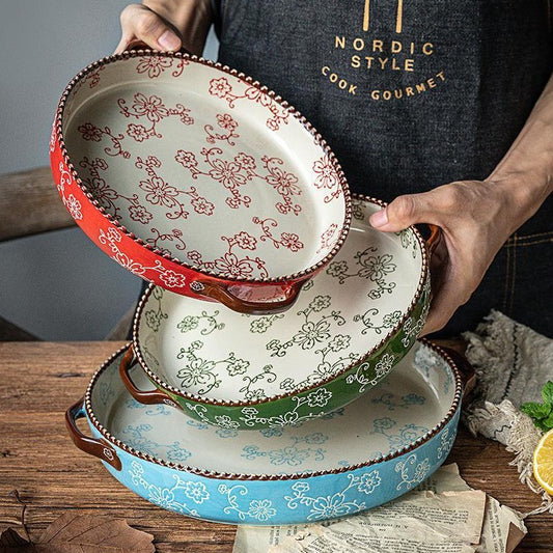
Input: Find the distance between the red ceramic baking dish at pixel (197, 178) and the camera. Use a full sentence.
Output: The distance between the camera and the red ceramic baking dish at pixel (197, 178) comes out to 965 mm.
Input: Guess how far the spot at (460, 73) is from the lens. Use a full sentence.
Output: The depth at the spot at (460, 73) is 1104 mm.
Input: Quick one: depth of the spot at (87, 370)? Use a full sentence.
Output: By my estimate, the spot at (87, 370) is 1164 mm from the camera.
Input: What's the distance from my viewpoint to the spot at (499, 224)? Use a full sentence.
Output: The spot at (499, 224) appears at a camera distance of 1039 mm.
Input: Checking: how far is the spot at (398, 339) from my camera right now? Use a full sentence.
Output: The estimated depth of the spot at (398, 339) from the camera is 936 mm.
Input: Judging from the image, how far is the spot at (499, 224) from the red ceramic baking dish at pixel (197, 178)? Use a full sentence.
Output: The actual distance between the spot at (499, 224) and the red ceramic baking dish at pixel (197, 178) is close to 257 mm.
